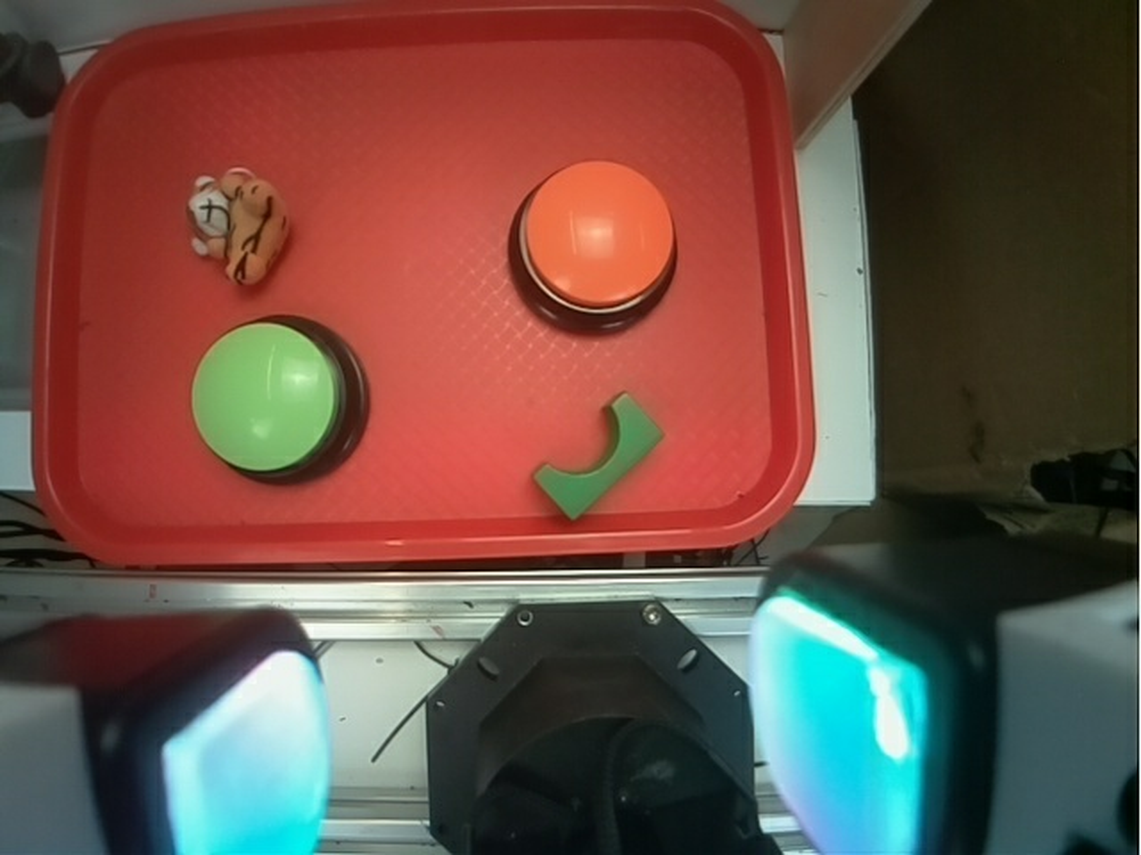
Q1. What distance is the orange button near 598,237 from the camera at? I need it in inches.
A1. 11.1in from the camera.

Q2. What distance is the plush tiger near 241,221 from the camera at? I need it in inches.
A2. 11.1in from the camera.

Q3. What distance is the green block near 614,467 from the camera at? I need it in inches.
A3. 11.5in from the camera.

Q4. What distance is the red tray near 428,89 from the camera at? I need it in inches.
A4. 12.3in from the camera.

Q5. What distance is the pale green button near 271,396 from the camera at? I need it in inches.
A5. 10.7in from the camera.

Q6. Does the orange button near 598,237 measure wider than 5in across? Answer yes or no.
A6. No.

